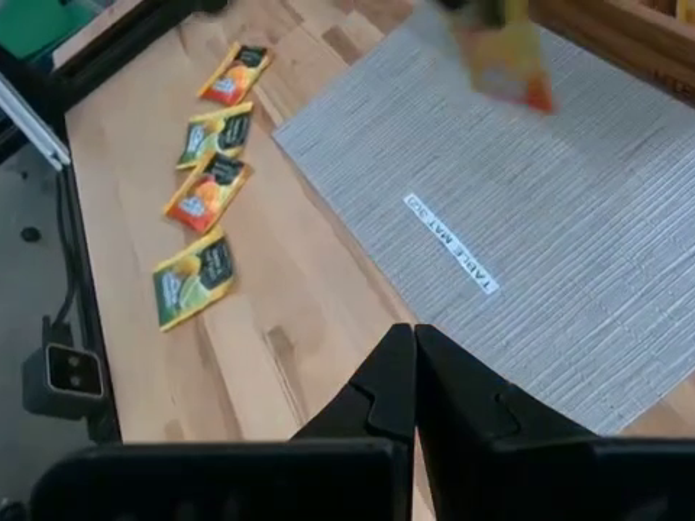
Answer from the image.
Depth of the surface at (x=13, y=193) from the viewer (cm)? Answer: Around 254.0 centimetres.
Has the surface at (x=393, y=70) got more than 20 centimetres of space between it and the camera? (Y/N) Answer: Y.
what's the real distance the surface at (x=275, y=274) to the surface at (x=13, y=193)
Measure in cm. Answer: Around 277.3 centimetres.
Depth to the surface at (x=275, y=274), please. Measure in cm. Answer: Around 36.7 centimetres.
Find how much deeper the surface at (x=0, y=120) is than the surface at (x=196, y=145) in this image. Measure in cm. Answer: Around 18.2 centimetres.
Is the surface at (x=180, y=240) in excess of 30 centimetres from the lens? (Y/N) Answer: Y.
